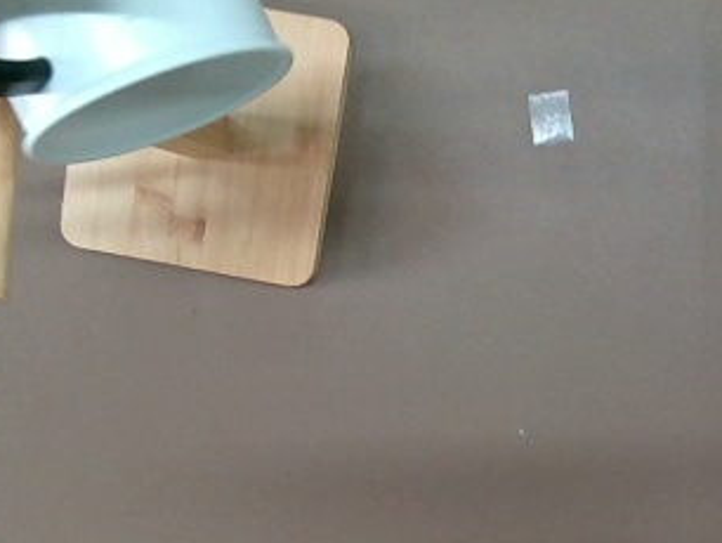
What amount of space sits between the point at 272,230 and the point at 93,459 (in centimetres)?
19.0

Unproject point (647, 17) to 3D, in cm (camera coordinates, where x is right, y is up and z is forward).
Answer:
(16.9, 14.9, 53.9)

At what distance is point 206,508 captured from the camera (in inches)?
23.31

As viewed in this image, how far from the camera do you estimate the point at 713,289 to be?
530 mm

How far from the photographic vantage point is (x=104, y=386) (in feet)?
1.984

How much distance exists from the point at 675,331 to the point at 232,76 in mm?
310

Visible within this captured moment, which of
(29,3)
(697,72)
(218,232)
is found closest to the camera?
(29,3)

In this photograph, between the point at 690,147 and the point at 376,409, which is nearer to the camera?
the point at 690,147

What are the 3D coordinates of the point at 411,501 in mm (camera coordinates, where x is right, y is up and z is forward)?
(32, -144, 566)

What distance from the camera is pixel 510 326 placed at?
21.80 inches

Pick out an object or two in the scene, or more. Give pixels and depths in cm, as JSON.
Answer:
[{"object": "rack", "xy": [204, 187], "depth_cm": 58.2}, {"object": "small pale scrap", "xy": [550, 116], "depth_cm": 55.0}]

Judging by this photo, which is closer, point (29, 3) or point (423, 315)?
point (29, 3)

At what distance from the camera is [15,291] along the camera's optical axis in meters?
0.616

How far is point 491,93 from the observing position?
557 mm

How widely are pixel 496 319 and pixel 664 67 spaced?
0.589ft

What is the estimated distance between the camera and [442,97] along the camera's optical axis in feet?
1.845

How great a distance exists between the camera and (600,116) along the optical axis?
1.784 feet

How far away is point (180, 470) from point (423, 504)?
15.7 cm
